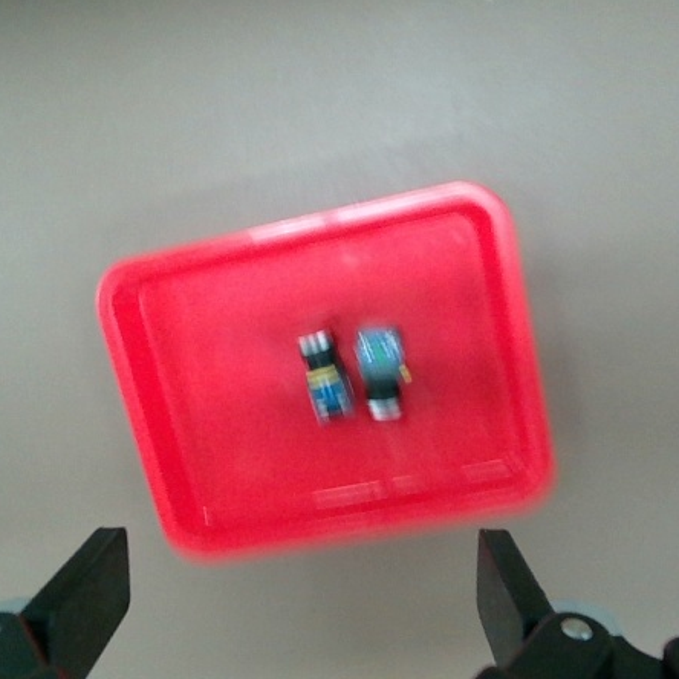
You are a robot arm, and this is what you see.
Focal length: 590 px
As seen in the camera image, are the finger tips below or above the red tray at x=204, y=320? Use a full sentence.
The finger tips appear below the red tray at x=204, y=320 in the camera image.
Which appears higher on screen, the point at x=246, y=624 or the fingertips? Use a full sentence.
In the picture, the fingertips appear higher than the point at x=246, y=624.
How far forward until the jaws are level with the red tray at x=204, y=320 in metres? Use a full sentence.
The forward distance from the fingertips along the gripper's axis to the red tray at x=204, y=320 is 0.340 m.
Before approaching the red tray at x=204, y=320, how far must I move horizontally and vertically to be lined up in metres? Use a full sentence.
The planar move that aligns the end effector with the red tray at x=204, y=320 is 0.107 m to the left and 0.031 m up.
